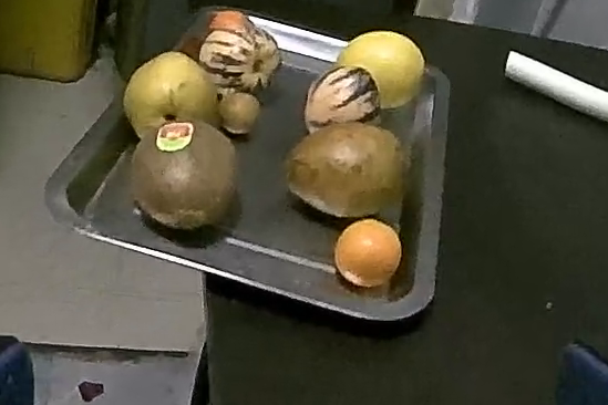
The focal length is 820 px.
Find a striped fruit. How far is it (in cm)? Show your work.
Location: (346, 94)
Edge pixels: (306, 102), (378, 88)
Size in pixels = sqrt((378 - 306)**2 + (102 - 88)**2) = 73 px
Physical size ~ 4.6 cm
Depth = focal length * physical size / size in pixels = 820 * 4.6 / 73 = 51.7 cm
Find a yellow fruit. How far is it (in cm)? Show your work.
Location: (389, 54)
Edge pixels: (358, 36), (417, 91)
Size in pixels = sqrt((417 - 358)**2 + (91 - 36)**2) = 81 px
Physical size ~ 5.6 cm
Depth = focal length * physical size / size in pixels = 820 * 5.6 / 81 = 56.7 cm
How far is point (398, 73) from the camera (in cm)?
55.9
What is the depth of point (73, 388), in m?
1.238
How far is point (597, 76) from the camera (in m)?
0.751
